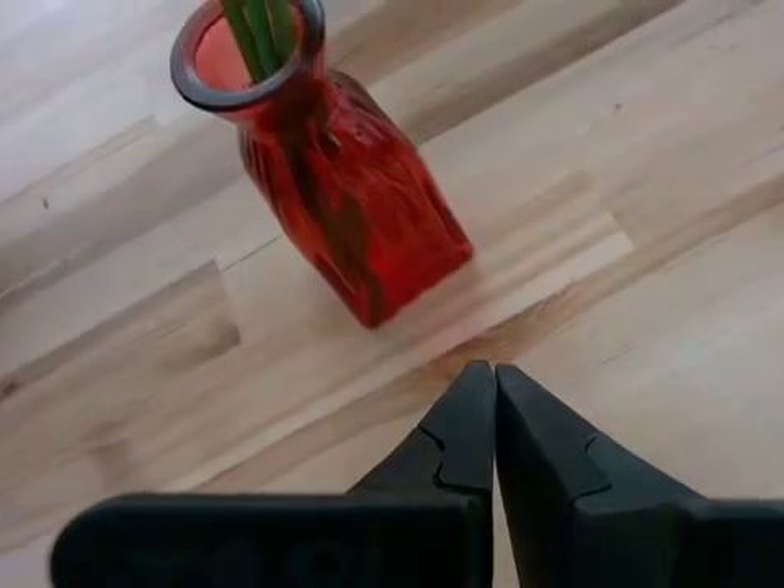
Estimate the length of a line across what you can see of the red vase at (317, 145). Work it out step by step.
Real size ≈ 3.9 cm
Edge pixels: (259, 188), (374, 104)
Size in the image = sqrt((374 - 259)^2 + (188 - 104)^2) = 142 px
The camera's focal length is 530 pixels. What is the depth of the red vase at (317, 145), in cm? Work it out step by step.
Distance from the camera = focal length * real size / size in the image = 530 * 3.9 / 142 = 14.6 cm
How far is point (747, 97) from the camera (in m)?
0.204
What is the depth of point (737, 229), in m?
0.188
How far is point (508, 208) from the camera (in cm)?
21.0
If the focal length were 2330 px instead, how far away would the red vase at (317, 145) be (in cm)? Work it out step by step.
Distance from the camera = focal length * real size / size in the image = 2330 * 3.9 / 142 = 64.0 cm
